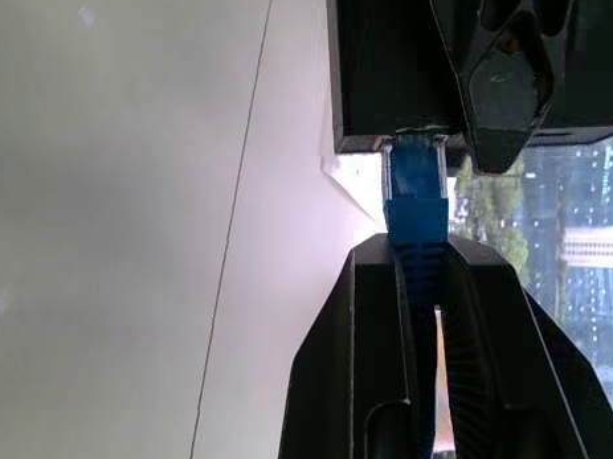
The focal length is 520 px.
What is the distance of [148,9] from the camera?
0.729 ft

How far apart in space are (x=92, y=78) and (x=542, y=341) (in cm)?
18.0

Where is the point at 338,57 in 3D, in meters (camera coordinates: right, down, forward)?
(0.005, -0.029, 0.088)

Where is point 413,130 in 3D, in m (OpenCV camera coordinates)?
(0.018, -0.017, 0.087)

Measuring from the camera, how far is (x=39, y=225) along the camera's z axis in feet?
0.551

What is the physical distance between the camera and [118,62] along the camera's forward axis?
204 millimetres

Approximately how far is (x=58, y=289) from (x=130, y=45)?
101 millimetres

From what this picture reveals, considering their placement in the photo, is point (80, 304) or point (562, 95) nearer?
point (562, 95)

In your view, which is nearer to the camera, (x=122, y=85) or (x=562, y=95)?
(x=562, y=95)

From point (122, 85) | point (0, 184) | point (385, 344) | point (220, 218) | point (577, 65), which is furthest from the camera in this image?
point (220, 218)

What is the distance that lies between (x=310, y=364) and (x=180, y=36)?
21.5 cm

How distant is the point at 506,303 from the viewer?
70 millimetres

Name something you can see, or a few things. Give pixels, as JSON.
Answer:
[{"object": "blue Ethernet cable", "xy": [415, 209]}]

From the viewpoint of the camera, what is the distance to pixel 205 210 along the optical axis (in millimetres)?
261

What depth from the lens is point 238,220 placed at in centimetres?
29.2

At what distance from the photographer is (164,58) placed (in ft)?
0.761

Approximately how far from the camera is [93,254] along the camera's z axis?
188mm
